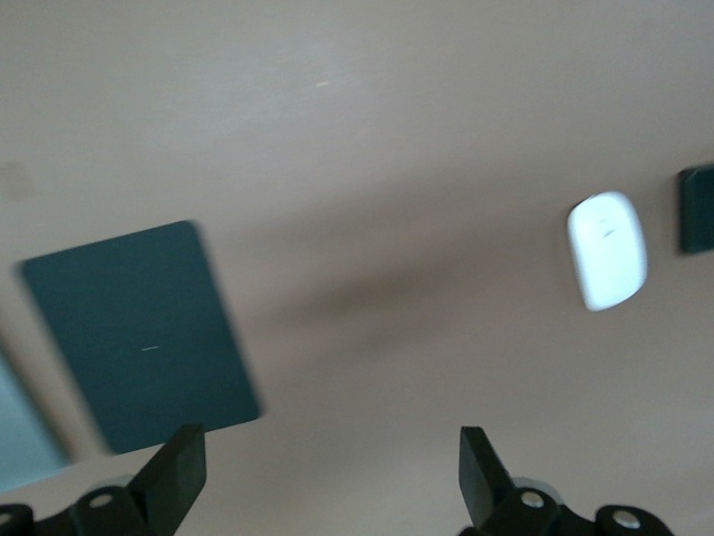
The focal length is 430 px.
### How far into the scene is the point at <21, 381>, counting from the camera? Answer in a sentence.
Its depth is about 15.7 in.

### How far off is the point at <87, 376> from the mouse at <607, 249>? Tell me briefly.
Looks like 19.8 in.

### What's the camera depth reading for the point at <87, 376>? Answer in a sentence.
I'd estimate 15.9 in.

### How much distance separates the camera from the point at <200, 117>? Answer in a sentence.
I'd estimate 13.9 in.

